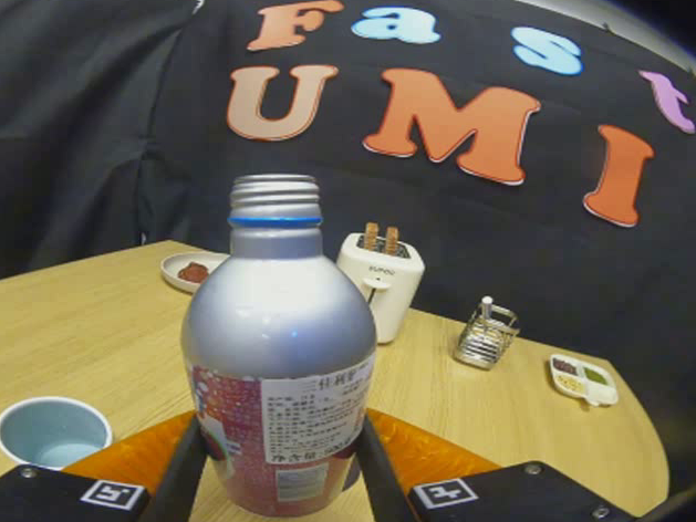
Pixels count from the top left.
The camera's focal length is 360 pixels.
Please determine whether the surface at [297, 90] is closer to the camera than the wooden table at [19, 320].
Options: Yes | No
No

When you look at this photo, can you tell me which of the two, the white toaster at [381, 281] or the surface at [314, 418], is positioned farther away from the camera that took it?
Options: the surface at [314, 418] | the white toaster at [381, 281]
the white toaster at [381, 281]

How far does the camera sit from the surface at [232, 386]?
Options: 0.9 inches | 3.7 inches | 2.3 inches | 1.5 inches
3.7 inches

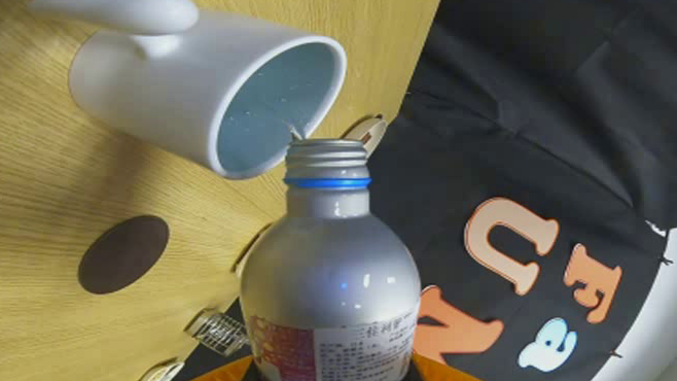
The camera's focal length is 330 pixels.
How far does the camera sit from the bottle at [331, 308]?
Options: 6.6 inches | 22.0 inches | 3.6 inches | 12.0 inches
3.6 inches

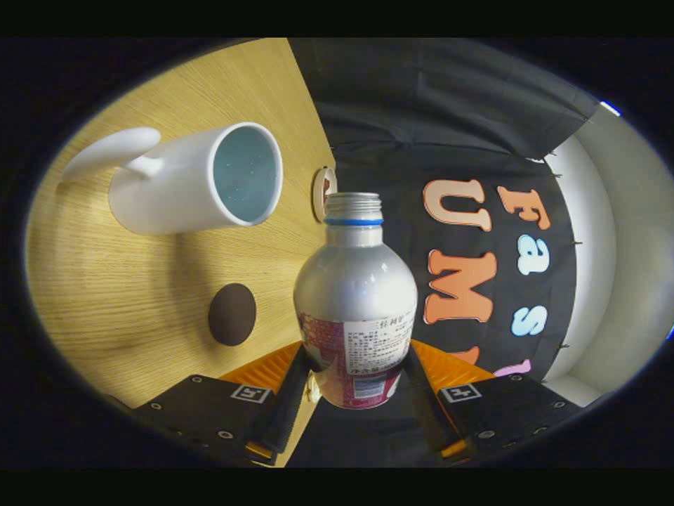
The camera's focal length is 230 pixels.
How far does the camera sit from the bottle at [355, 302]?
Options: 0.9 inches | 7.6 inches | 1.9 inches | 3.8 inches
3.8 inches

